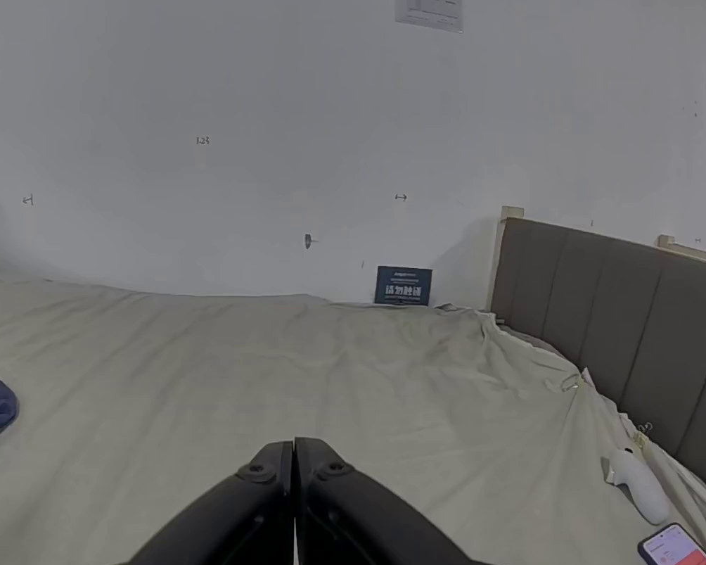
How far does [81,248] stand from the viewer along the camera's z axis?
1093mm

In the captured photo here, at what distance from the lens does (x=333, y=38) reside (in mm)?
1050

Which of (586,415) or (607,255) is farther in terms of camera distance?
(607,255)

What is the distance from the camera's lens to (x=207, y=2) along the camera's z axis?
0.97m

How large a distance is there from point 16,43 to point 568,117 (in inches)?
76.79

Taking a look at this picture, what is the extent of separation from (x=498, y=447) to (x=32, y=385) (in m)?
0.72

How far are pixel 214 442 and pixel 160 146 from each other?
938 millimetres

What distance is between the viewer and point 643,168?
126.6 centimetres

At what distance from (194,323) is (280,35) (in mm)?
861

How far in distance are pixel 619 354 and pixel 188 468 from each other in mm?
705

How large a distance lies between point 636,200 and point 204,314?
1.56m

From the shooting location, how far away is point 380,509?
0.07 meters

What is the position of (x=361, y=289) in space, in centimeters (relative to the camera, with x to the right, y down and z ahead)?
(2.6, 2.2, 123.9)

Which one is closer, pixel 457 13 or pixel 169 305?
pixel 169 305

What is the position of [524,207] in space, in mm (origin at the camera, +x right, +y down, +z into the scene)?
(571, -243, 1244)

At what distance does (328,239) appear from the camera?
119.2 cm

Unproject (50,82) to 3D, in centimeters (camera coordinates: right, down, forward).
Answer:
(-97.7, -66.4, 94.6)

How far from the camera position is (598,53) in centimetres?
114.4

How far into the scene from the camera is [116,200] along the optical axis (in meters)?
1.08

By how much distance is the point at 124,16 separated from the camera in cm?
93.5

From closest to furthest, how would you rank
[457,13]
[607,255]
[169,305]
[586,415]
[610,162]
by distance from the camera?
1. [586,415]
2. [607,255]
3. [169,305]
4. [457,13]
5. [610,162]

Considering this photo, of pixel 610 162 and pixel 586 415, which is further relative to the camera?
pixel 610 162

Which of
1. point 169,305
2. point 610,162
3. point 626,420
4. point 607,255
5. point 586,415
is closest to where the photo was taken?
point 626,420
